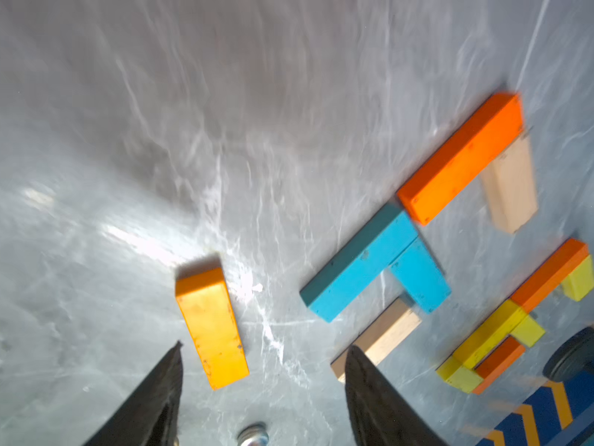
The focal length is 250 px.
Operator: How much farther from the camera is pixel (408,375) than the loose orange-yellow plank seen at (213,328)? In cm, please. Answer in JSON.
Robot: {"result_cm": 17.0}
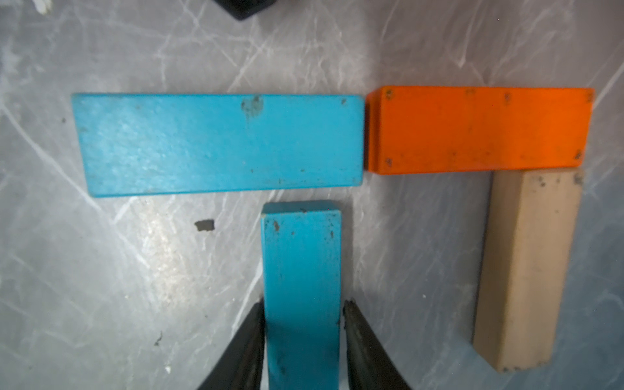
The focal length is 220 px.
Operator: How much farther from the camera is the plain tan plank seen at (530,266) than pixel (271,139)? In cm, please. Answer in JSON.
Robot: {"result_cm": 2.2}
